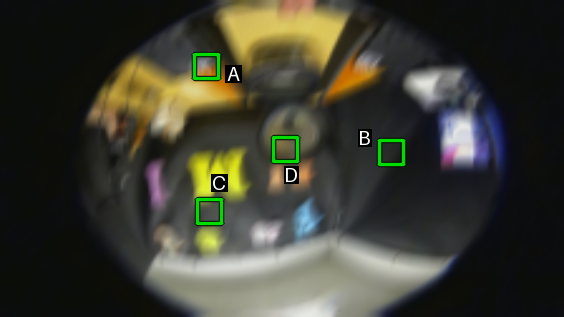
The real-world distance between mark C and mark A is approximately 0.887 metres.
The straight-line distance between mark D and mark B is 0.750 metres.
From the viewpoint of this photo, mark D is 0.416 metres away.
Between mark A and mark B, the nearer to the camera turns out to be mark A.
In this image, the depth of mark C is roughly 0.710 metres.
